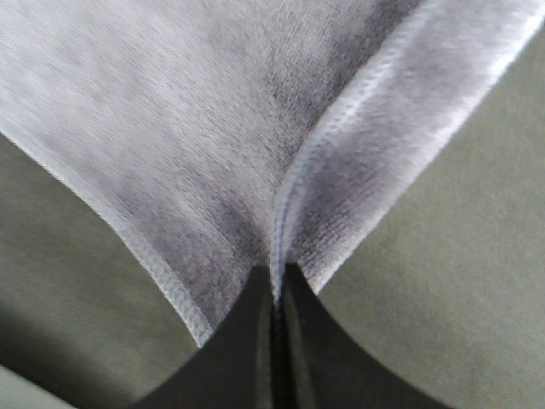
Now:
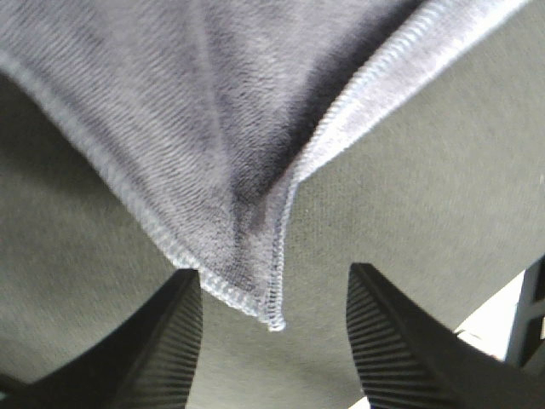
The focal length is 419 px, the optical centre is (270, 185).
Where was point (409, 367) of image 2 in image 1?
on the gripper
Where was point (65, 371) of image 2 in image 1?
on the gripper
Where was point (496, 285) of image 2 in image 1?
out of view
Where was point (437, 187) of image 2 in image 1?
[538, 365]
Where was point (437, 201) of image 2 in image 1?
[541, 375]
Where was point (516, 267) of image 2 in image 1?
out of view
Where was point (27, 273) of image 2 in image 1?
out of view
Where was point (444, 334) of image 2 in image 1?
on the gripper
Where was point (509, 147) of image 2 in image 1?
out of view
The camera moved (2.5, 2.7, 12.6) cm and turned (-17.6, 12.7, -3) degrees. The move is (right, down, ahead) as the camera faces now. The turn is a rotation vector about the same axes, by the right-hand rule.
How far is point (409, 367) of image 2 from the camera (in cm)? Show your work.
Same point in image 1: it moves with the camera, so can't triangulate
Depth by eye ≈ 7.6 cm
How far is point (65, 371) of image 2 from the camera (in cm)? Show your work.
Same point in image 1: it moves with the camera, so can't triangulate
Depth by eye ≈ 7.0 cm
